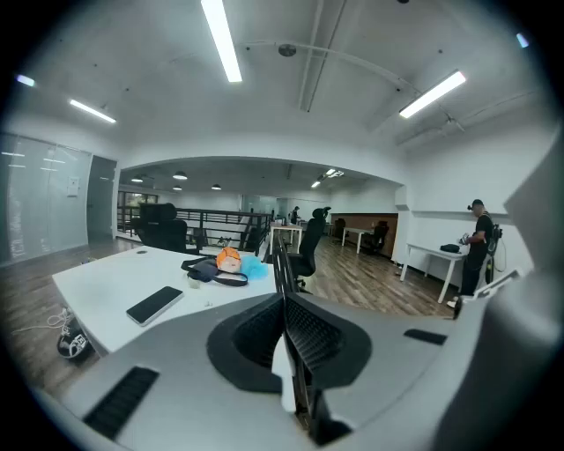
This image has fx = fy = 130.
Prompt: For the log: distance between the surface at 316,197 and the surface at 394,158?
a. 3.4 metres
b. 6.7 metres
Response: a. 3.4 metres

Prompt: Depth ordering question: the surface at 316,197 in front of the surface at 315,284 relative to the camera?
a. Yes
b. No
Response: b. No

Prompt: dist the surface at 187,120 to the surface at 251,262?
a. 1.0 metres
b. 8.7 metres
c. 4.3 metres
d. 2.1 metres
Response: c. 4.3 metres

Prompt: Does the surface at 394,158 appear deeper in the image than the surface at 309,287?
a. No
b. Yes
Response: b. Yes

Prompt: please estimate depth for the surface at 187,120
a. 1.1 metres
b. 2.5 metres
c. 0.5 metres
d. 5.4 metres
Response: b. 2.5 metres

